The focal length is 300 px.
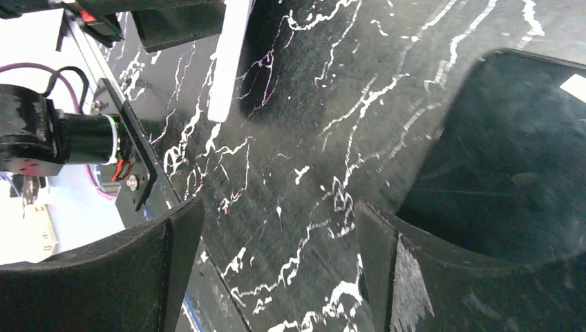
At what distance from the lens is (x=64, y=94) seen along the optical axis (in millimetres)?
536

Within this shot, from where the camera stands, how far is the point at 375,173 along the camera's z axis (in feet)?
0.571

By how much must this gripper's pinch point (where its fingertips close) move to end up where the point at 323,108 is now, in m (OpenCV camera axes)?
(0.027, -0.057, 0.045)

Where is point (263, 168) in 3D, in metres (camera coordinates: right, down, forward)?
(-0.023, -0.001, 0.231)

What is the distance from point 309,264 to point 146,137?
0.254 meters

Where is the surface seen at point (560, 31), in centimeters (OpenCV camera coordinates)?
(10.9, -5.6, 12.2)

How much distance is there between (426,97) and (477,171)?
4.5cm

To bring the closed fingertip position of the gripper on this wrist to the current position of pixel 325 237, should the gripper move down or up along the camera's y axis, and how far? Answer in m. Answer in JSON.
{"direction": "down", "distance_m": 0.028}

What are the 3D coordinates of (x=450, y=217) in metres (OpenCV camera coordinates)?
(0.078, 0.024, 0.148)

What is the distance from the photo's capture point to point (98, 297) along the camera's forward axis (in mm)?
68

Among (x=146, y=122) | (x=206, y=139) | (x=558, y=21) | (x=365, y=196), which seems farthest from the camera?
(x=146, y=122)

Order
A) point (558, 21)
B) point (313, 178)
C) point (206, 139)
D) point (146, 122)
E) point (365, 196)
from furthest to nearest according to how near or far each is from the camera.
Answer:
point (146, 122) → point (206, 139) → point (313, 178) → point (365, 196) → point (558, 21)

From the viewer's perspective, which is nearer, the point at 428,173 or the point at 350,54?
the point at 428,173

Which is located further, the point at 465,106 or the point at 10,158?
the point at 10,158

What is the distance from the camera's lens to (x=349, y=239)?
7.36 inches

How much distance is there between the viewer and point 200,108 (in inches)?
11.02

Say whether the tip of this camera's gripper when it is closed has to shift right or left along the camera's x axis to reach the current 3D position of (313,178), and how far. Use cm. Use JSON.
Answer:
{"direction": "right", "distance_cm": 2.1}

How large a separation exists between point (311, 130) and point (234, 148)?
0.079 metres

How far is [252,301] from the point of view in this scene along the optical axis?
0.245 meters

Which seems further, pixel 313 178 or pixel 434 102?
pixel 313 178

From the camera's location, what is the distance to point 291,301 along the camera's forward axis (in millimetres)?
219

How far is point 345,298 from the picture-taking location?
0.625 ft

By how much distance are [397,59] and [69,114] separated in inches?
14.42

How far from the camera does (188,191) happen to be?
0.978 ft

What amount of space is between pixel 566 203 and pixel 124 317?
165 mm

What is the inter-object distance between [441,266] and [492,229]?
0.095 meters

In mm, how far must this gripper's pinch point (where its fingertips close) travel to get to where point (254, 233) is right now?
100
